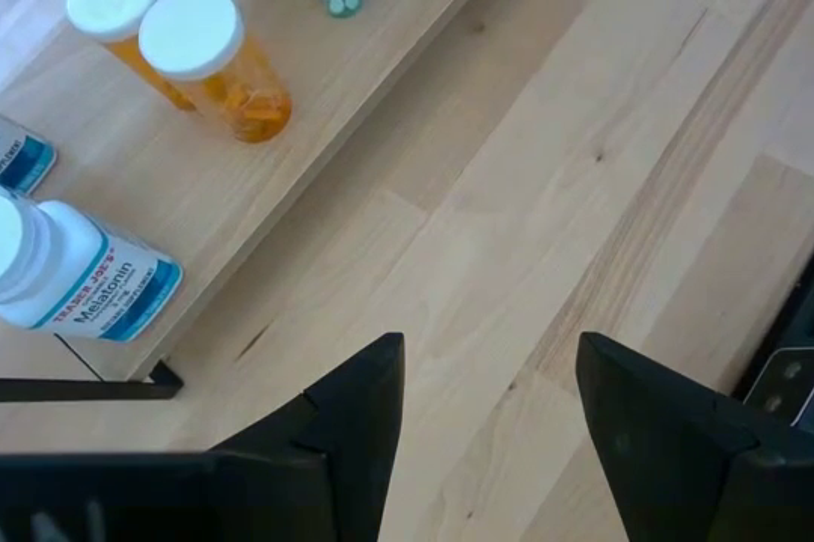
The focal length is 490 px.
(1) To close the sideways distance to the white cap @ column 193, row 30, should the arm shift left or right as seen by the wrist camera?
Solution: Left.
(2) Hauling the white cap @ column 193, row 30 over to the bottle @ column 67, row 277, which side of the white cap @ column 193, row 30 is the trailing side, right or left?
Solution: Right.
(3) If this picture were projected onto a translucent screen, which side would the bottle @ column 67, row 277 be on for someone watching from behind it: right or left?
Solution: Right.
